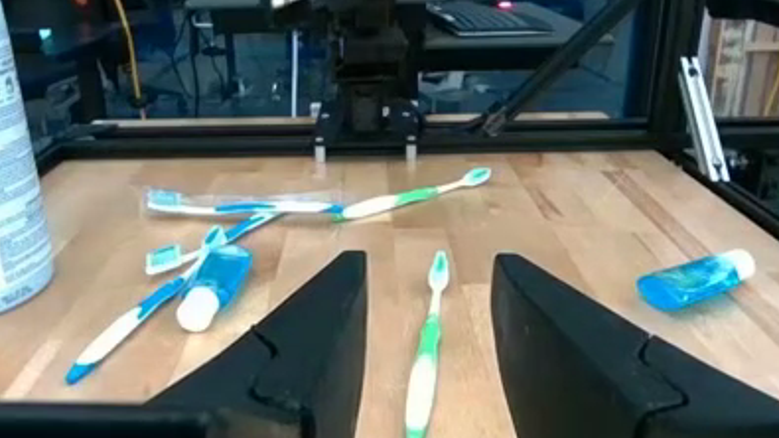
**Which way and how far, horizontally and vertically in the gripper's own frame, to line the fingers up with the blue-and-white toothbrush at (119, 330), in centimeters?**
left 17.5cm and down 18.8cm

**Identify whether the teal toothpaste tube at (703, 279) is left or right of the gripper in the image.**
right

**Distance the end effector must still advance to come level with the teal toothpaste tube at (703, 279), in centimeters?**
30.3cm

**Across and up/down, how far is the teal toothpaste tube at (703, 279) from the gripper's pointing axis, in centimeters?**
right 22.7cm and down 17.3cm

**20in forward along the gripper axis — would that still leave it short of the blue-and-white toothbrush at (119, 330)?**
no

